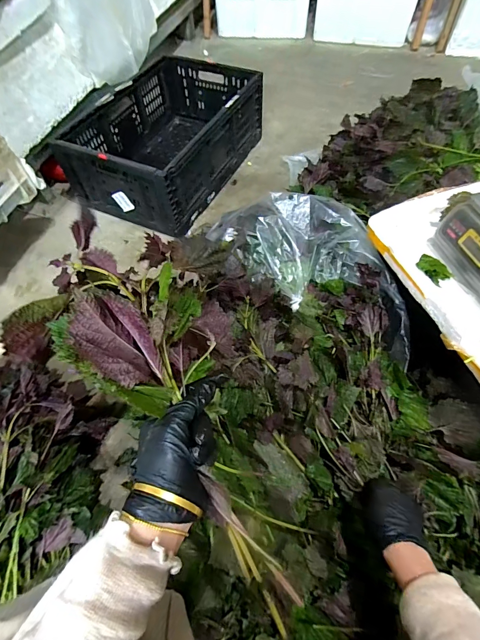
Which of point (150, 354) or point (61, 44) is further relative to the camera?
point (61, 44)

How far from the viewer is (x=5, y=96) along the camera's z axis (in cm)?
88.4

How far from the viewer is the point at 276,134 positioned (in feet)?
4.368

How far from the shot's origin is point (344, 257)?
733mm

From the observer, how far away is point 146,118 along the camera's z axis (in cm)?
122.8

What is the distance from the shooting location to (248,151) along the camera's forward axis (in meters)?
1.246

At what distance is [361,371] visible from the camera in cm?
63.5

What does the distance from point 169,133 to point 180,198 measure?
57.3 cm

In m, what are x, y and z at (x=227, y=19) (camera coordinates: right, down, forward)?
(-0.066, -1.583, 1.780)

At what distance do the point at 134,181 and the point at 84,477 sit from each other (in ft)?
2.458

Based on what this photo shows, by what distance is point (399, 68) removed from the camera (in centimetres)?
147.6

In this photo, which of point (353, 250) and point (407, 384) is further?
point (353, 250)

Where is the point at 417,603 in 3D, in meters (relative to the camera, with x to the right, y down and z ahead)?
(0.178, 0.284, 0.338)

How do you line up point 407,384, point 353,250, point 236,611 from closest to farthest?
point 236,611 → point 407,384 → point 353,250

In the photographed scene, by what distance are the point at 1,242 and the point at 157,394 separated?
0.988m

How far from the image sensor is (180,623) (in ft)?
1.142

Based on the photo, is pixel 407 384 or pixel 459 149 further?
pixel 459 149

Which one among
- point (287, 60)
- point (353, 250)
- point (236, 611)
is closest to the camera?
point (236, 611)

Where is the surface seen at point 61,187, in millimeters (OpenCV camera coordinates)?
(-595, -443, 1125)

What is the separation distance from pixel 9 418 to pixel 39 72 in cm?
98.7

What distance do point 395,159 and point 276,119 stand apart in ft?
2.008

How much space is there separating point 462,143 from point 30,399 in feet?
4.384

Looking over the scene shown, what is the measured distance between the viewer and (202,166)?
979 mm
